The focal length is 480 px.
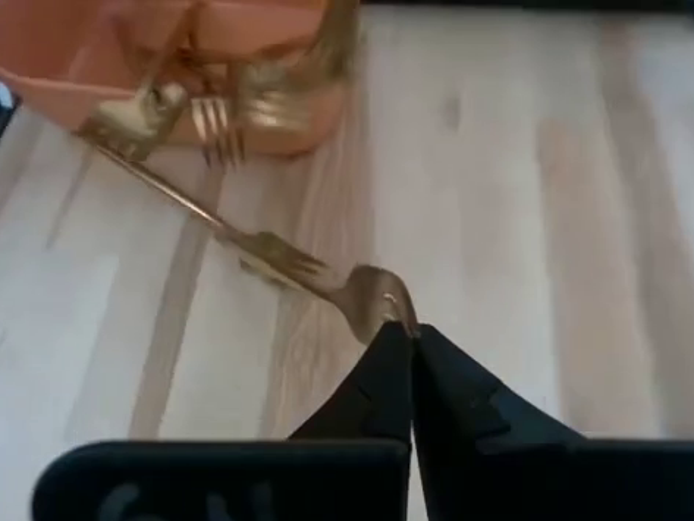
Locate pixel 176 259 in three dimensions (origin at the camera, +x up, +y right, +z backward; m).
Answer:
(0.001, -0.088, -0.252)

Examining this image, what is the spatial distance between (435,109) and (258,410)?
0.655 ft

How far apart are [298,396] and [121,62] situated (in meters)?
0.250

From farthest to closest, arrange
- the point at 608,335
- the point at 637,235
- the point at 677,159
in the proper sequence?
the point at 677,159 → the point at 637,235 → the point at 608,335

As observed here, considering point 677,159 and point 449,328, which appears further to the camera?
point 677,159

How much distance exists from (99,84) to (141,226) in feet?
0.375

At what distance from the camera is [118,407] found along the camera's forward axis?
8.63 inches

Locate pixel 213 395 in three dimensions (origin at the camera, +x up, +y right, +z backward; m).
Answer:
(-0.061, -0.061, -0.219)

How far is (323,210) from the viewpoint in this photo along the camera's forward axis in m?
0.261

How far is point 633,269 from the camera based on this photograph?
0.235 m

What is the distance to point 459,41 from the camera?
1.038ft

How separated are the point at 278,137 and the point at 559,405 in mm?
193

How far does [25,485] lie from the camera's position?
20.7 cm

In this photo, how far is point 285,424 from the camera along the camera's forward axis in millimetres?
212

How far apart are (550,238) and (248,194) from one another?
0.165m

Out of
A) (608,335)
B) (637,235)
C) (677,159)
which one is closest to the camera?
(608,335)

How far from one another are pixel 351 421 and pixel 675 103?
1.053ft

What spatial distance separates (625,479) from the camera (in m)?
0.033

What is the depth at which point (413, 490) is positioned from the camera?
196 mm

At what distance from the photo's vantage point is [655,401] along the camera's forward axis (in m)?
0.206

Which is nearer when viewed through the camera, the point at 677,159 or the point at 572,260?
the point at 572,260

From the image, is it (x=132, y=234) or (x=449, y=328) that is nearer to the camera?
(x=449, y=328)

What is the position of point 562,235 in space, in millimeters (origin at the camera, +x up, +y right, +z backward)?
(13, 114, -246)
